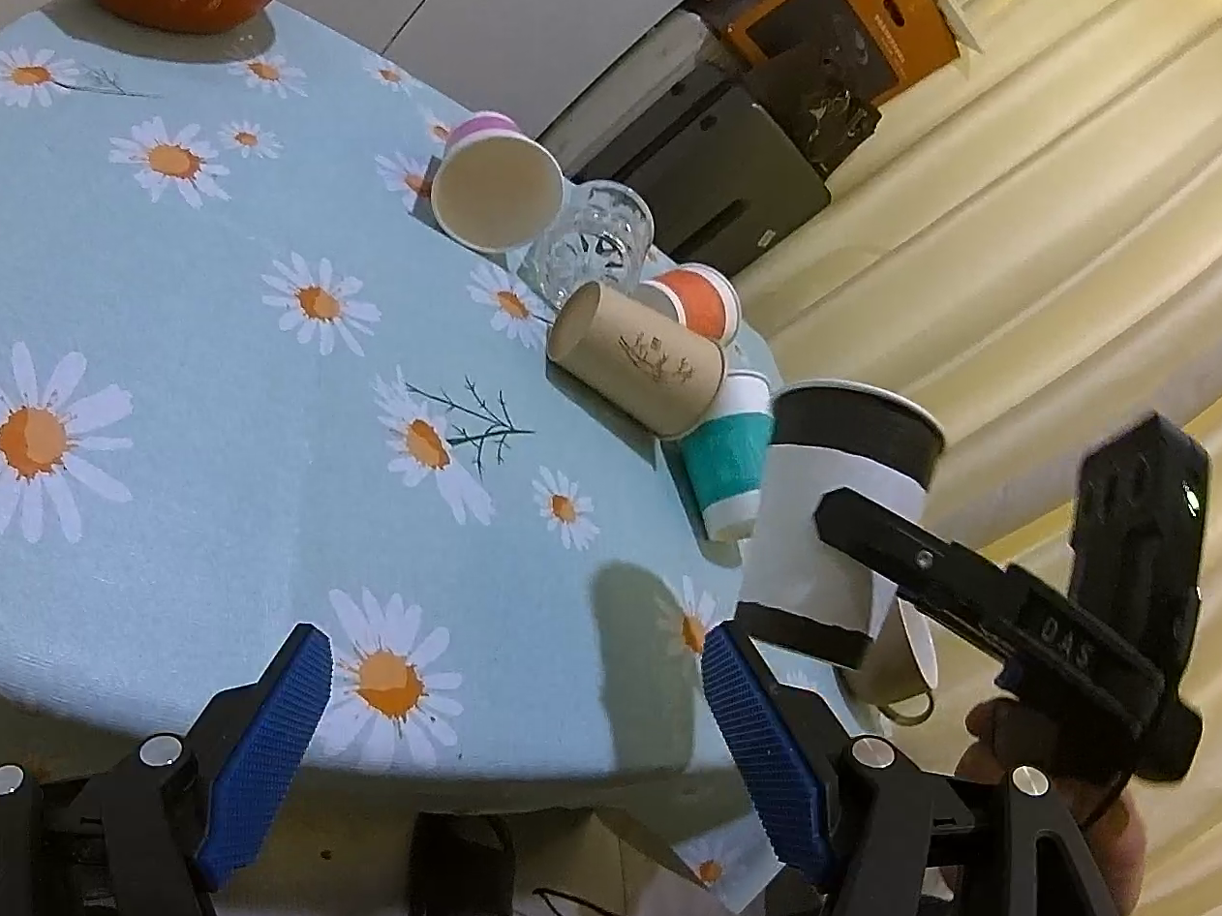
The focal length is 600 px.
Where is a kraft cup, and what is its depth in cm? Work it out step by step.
Position in the image: (655, 369)
Edges: (556, 318), (711, 403)
Size in pixels = √((711 - 556)² + (403 - 318)²) = 177 px
Real size ≈ 10.0 cm
Depth = focal length · real size / size in pixels = 600 · 10.0 / 177 = 33.9 cm
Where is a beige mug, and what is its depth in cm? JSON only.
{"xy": [897, 670], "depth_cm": 36.9}
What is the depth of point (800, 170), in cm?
108.4
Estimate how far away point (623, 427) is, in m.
0.35
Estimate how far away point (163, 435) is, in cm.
16.2
